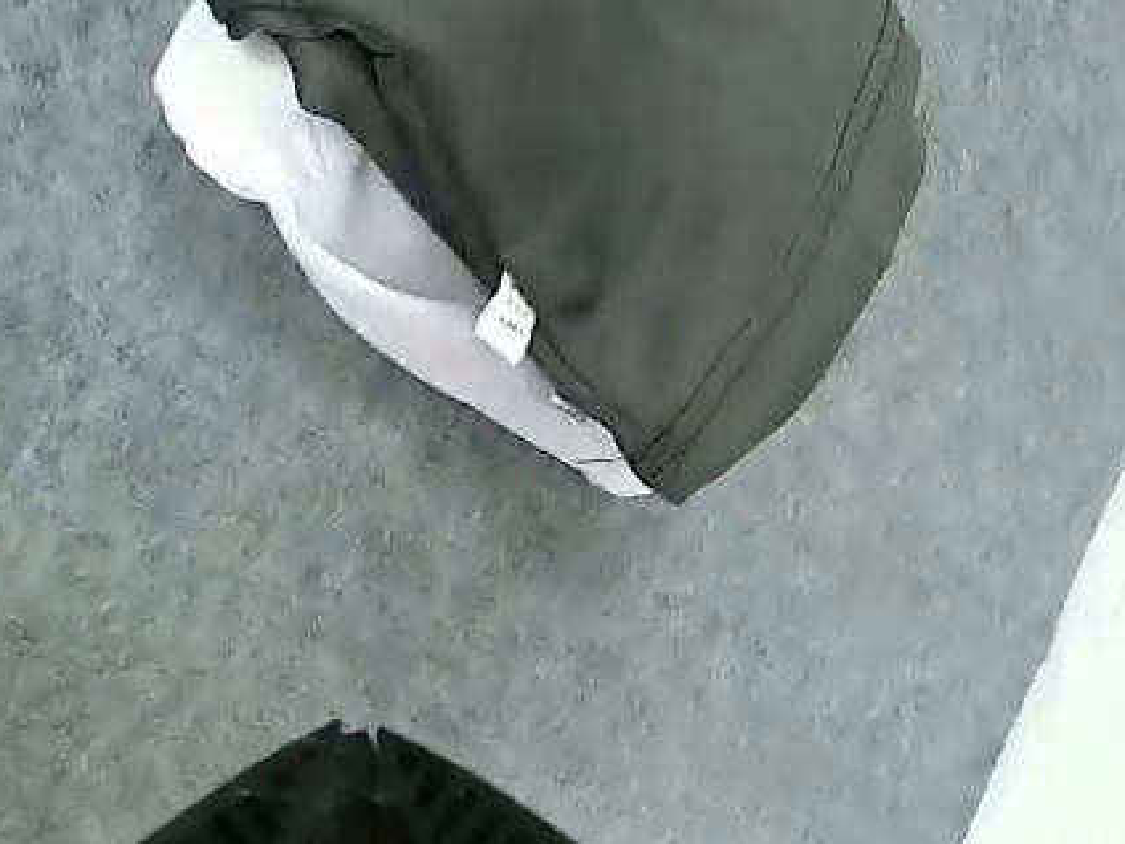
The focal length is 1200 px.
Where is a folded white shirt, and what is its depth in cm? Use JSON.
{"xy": [330, 205], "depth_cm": 22.8}
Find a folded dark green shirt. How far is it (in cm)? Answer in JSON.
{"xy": [632, 165], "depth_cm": 24.2}
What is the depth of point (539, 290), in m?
0.24
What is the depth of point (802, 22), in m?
0.26
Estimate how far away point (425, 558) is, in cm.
29.8
